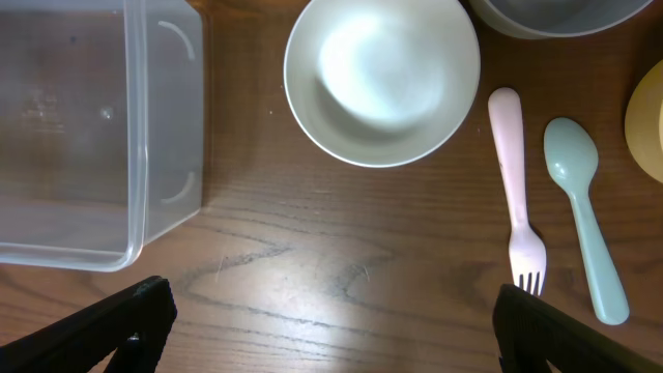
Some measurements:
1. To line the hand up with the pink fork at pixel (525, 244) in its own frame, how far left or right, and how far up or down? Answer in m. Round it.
right 0.15 meters, down 0.07 meters
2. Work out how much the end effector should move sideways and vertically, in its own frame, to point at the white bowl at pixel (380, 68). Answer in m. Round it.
right 0.04 meters, up 0.05 meters
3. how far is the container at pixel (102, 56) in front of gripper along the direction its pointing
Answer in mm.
217 millimeters
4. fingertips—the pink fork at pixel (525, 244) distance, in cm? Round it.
21 centimeters
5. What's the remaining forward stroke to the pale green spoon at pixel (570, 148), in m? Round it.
0.15 meters
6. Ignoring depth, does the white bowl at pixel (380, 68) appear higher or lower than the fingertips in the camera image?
higher
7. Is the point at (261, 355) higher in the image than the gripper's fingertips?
no
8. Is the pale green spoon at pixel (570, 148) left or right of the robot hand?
right
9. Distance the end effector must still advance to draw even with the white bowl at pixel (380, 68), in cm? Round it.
19 centimeters
